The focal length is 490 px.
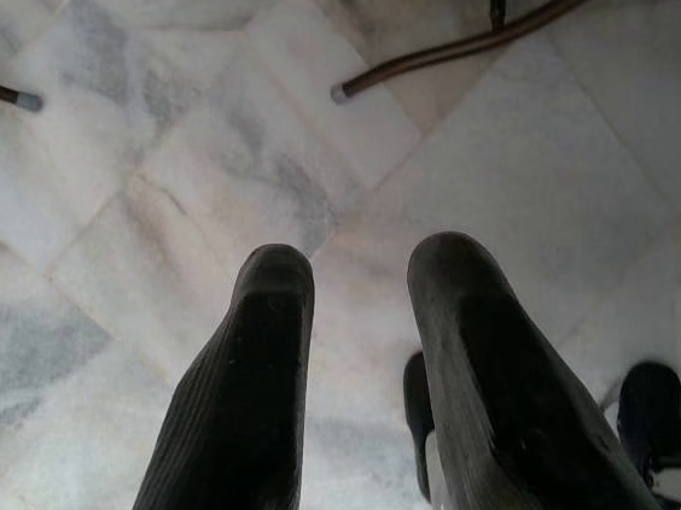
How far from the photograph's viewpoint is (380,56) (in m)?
0.693

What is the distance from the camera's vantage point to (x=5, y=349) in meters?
0.699

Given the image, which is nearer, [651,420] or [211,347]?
[211,347]

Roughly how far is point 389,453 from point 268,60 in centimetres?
56.9

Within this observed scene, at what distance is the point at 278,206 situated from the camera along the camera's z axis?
68.5cm

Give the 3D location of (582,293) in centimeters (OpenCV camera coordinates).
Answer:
(31.7, 5.0, 65.8)

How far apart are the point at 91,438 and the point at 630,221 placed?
78.8cm

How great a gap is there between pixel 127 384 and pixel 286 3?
0.591m

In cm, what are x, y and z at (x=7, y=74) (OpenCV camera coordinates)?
(-50.4, -27.4, 72.9)

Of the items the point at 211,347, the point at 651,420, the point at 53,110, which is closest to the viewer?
the point at 211,347

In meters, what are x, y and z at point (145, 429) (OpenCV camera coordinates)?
(-0.269, 0.241, 0.680)

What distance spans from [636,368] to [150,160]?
2.349 ft

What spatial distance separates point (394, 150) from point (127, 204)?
0.385 metres

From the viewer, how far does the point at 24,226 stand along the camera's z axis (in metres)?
0.706

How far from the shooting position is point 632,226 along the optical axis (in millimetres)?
660

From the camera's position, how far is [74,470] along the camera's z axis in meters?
0.683

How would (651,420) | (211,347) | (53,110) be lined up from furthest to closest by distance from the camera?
(53,110) → (651,420) → (211,347)

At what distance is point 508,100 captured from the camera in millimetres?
679

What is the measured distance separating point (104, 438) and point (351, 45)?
2.135ft

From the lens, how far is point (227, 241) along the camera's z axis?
0.687 meters

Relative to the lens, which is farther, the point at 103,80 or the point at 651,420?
the point at 103,80

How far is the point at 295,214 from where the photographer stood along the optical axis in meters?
0.684

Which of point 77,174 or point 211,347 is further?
point 77,174
